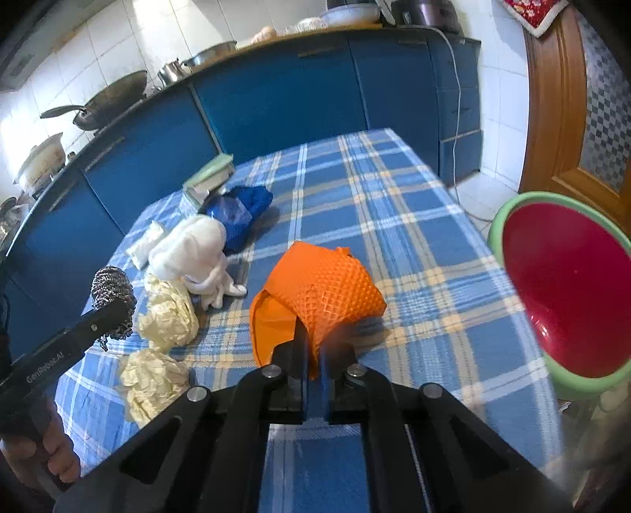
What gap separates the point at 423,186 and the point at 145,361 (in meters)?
0.285

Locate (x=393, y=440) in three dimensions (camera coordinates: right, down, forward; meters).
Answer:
(0.021, 0.046, 0.047)

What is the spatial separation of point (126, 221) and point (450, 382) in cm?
78.2

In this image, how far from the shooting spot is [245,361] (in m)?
0.150

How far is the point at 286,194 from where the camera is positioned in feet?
0.955

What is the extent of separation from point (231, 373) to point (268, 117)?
2.089 ft

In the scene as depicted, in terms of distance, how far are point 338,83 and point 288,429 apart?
78.5 centimetres

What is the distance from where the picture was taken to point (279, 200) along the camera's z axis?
0.283 m

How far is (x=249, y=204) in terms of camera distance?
0.229m

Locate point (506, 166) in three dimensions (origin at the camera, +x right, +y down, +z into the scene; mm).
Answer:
(1044, -507, 913)

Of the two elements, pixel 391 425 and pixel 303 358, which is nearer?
pixel 391 425

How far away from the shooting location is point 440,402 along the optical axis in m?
0.058

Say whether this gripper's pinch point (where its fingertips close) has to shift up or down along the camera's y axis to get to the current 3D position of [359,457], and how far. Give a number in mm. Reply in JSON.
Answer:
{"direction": "down", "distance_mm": 65}

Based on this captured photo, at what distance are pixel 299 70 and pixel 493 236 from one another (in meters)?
0.635

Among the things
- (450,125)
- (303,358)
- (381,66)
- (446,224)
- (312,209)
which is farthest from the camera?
(450,125)

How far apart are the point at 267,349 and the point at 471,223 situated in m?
0.187

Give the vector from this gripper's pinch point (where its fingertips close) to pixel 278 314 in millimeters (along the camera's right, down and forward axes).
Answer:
(-21, -6, 8)

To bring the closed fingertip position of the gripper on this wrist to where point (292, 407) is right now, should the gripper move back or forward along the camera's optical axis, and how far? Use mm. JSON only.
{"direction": "back", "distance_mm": 63}

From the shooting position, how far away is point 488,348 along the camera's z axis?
107 mm

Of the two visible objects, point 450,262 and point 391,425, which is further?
point 450,262

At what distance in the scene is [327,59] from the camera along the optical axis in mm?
518

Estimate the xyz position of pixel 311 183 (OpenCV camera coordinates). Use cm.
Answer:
(-0.2, -9.6, 29.2)

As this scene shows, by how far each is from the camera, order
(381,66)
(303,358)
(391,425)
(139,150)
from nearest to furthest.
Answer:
(391,425) < (303,358) < (139,150) < (381,66)

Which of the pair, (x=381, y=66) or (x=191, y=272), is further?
(x=381, y=66)

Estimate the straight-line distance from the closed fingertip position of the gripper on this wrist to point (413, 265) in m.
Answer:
0.088

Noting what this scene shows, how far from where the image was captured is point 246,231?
0.236 m

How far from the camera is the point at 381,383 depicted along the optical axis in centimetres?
7.1
